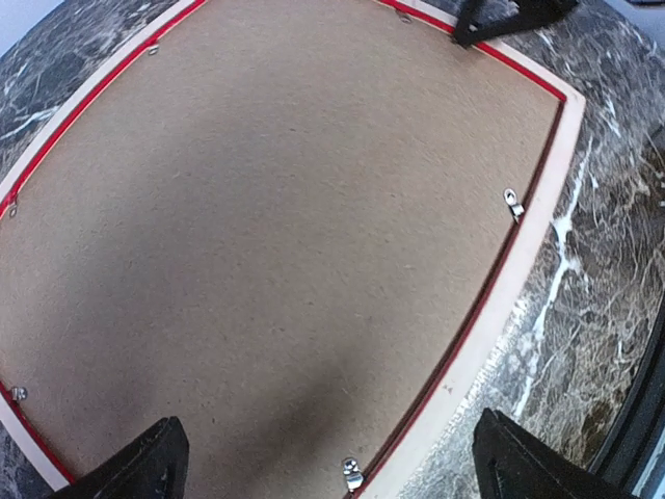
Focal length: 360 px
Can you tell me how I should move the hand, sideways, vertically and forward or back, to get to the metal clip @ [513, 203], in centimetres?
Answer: 11.8cm right, 3.2cm up and 13.7cm forward in the gripper frame.
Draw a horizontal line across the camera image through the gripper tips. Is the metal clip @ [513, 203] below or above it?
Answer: The metal clip @ [513, 203] appears above the gripper tips in the camera image.
